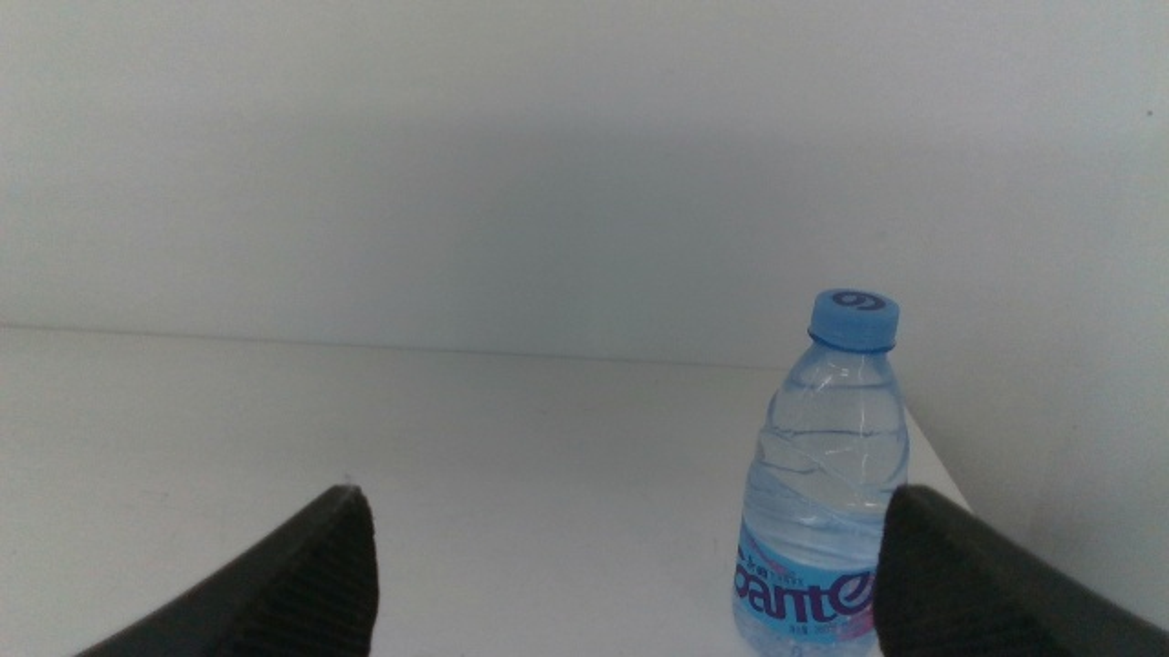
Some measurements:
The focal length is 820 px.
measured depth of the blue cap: 30.7cm
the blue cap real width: 2.9cm
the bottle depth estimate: 32.3cm
